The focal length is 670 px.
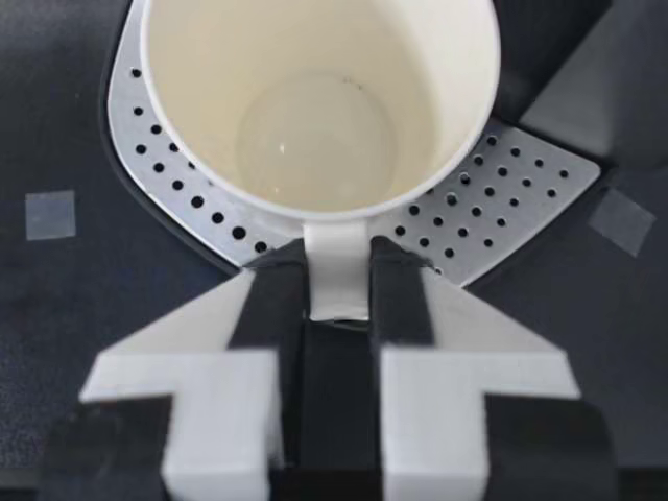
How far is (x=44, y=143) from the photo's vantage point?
10.52 inches

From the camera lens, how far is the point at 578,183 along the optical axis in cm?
23.7

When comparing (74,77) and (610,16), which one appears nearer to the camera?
(610,16)

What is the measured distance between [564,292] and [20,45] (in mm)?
243

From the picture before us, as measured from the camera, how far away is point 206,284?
261 mm

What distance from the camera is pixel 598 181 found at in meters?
0.240

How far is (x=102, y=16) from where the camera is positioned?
275 millimetres

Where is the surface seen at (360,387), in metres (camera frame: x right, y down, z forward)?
(0.012, 0.049, 0.257)

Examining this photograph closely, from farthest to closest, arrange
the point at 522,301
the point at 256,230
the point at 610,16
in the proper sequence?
the point at 522,301, the point at 256,230, the point at 610,16

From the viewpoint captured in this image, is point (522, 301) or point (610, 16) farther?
point (522, 301)

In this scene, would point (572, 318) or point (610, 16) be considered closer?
point (610, 16)

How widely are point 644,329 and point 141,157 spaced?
0.669 ft

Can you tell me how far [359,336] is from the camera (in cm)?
26.0

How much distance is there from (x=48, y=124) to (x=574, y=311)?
224mm

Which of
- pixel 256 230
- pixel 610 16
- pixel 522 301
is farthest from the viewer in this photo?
pixel 522 301

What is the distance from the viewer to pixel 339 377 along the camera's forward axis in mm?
257

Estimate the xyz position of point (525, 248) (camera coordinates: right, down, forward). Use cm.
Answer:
(6.8, -0.4, 23.3)

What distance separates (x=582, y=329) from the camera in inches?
10.36

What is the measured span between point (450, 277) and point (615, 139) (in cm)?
7.1

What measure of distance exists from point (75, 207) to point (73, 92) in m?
0.048

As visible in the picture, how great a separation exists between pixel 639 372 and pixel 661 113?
11.1 cm

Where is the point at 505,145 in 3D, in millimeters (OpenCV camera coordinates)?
(63, -41, 239)

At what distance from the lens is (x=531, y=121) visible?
23.3 cm
